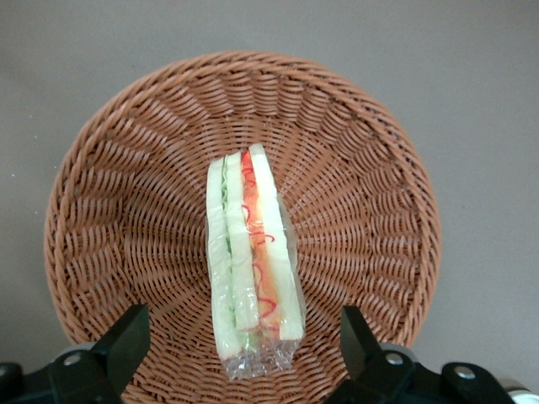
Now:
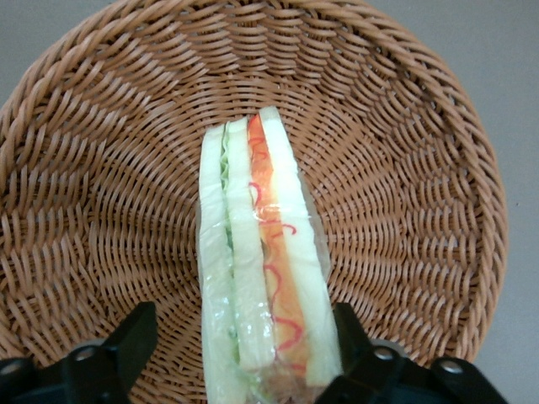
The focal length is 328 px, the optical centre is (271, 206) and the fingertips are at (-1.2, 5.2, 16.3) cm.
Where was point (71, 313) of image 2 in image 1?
[114, 304]
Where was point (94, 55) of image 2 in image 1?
[127, 115]
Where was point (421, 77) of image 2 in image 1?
[368, 120]
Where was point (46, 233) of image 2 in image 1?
[94, 244]
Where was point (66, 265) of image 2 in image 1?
[108, 268]
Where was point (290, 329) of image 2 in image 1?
[268, 304]
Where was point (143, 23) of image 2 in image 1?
[161, 91]
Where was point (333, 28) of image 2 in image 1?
[301, 85]
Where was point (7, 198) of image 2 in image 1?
[68, 220]
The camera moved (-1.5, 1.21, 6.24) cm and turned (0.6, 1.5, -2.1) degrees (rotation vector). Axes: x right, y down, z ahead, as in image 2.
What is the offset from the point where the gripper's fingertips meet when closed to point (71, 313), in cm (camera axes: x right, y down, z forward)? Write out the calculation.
In image 1: (114, 304)
Lens distortion: small
Corrected for the turn = (114, 304) rotated by (-0.6, -1.5, 2.1) degrees = (99, 303)
Shift in x = 99 − 71 = 28 px
Pixels from centre = 99 − 271 = -172 px
Depth = (focal length × move right − pixels from centre × move ahead) ÷ shift = (328 × (-1.5) − (-172) × 6.24) ÷ 28 = (-492 − (-1073.28)) ÷ 28 = 581.28 ÷ 28 = 20.8 cm
Right of the camera ≈ -12.8 cm
Down from the camera ≈ 6.9 cm
Offset = (right, down, depth) − fingertips = (-12.8, 6.9, 20.8) − (-1.2, 5.2, 16.3) = (-11.6, 1.7, 4.5) cm
Is that point where the fingertips would close? no
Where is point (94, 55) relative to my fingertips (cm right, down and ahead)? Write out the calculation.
In image 1: (127, 115)
Lens distortion: small
Corrected for the turn = (127, 115) rotated by (-0.6, -1.5, 2.1) degrees = (121, 112)
Shift in y = 112 − 55 = 57 px
Pixels from centre = 112 − 206 = -94 px
Depth = (focal length × move down − pixels from centre × move ahead) ÷ shift = (328 × 1.21 − (-94) × 6.24) ÷ 57 = (396.88 − (-586.56)) ÷ 57 = 983.44 ÷ 57 = 17.3 cm
Right of the camera = (x − centre x) × depth ÷ focal length = (94 − 271) × 17.3 ÷ 328 = -9.3 cm
Down from the camera = (y − centre y) × depth ÷ focal length = (55 − 206) × 17.3 ÷ 328 = -8.0 cm
Offset = (right, down, depth) − fingertips = (-9.3, -8.0, 17.3) − (-1.2, 5.2, 16.3) = (-8.1, -13.2, 1.0) cm
Is that point where the fingertips would close? no
